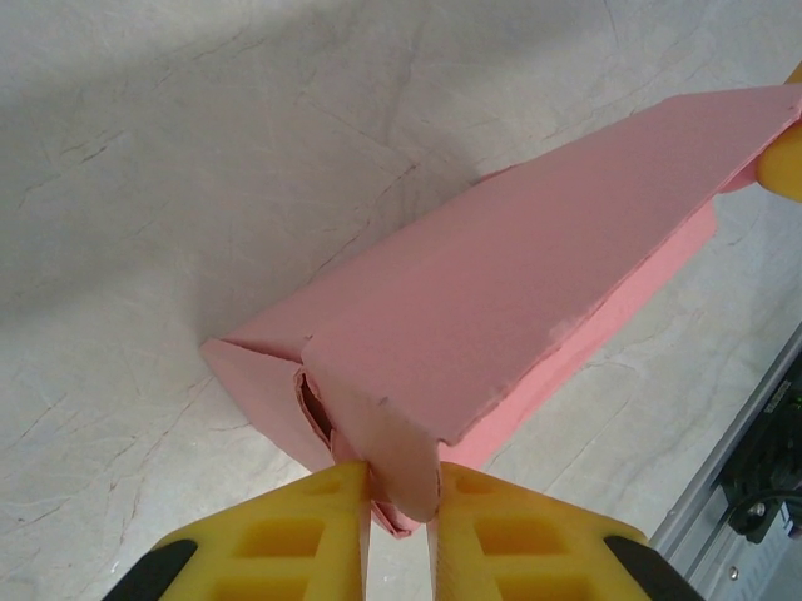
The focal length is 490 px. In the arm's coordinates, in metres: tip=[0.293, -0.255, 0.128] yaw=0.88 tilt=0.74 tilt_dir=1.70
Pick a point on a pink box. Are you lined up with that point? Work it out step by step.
Pink box: at (407, 362)
Where the gripper would land if it went straight down: (398, 488)
Offset right in the image ~ -0.008 m
Offset up in the image ~ 0.024 m
Image right, in the arm's axes = (cos(yaw), sin(yaw)) = (cos(0.88), sin(0.88)) = (0.637, 0.771)
Image up, in the arm's axes = (-sin(yaw), cos(yaw)) = (-0.771, 0.637)
Move = offset right * image right + offset up * image up = -0.008 * (0.637, 0.771) + 0.024 * (-0.771, 0.637) = (-0.024, 0.009) m
New position = tip + move = (0.293, -0.255) + (-0.024, 0.009) = (0.269, -0.246) m
Length of the move = sqrt((-0.024)**2 + 0.009**2) = 0.026 m
Lined up (within 0.02 m)? 0.026 >= 0.02, so no
